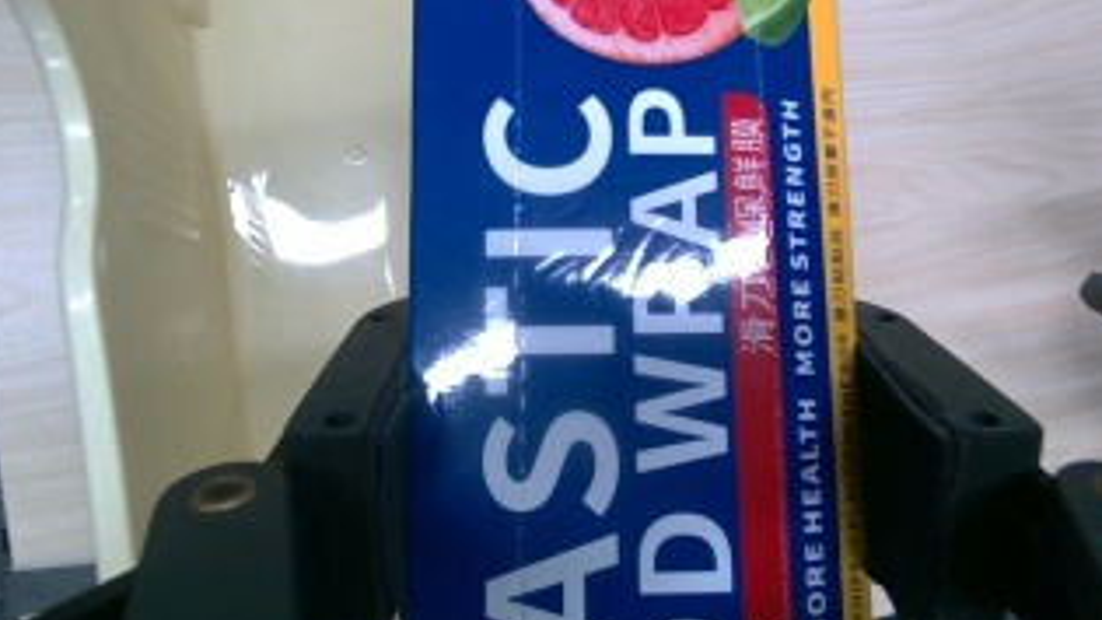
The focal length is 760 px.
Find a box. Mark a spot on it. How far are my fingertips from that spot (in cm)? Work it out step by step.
Where the fingertips would meet: pixel (614, 355), depth ≈ 11.4 cm
Box: pixel (638, 586), depth ≈ 8.2 cm
Ahead = object depth − fingertip depth = 8.2 − 11.4 = -3.2 cm
Right of the fingertips ≈ 0.0 cm
Down from the fingertips ≈ 2.3 cm
Distance = √(ahead² + right² + down²) = √((-3.2)² + 0.0² + 2.3²) = 3.9 cm
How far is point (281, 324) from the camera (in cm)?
37.0
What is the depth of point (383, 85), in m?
0.386
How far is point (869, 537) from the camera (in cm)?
8.5
